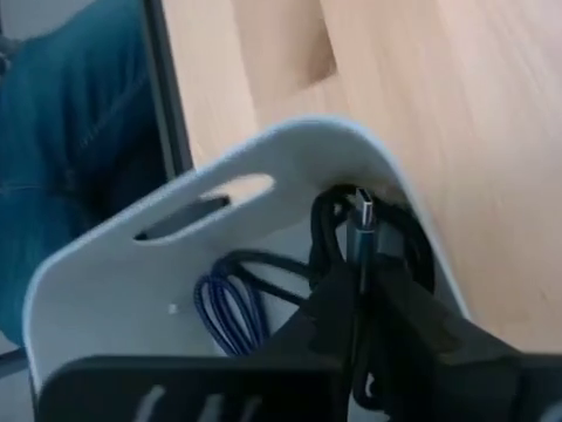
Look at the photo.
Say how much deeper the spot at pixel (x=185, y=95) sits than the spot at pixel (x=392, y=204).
approx. 95 millimetres
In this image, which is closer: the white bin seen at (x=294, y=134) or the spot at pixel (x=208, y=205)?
the white bin seen at (x=294, y=134)
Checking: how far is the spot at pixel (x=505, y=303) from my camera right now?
approx. 131 millimetres
